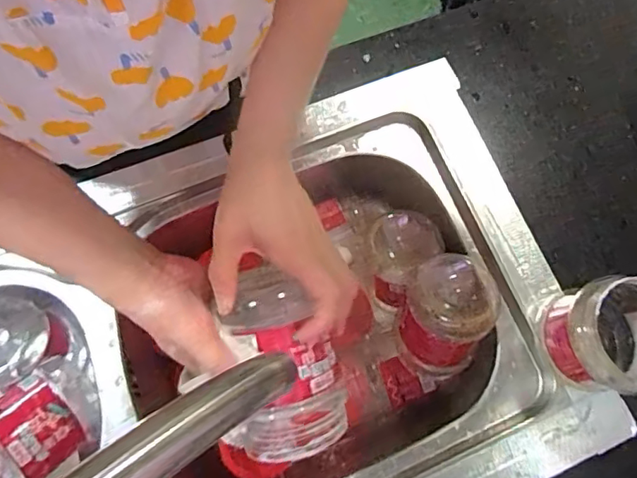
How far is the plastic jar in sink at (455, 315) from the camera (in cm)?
57.5
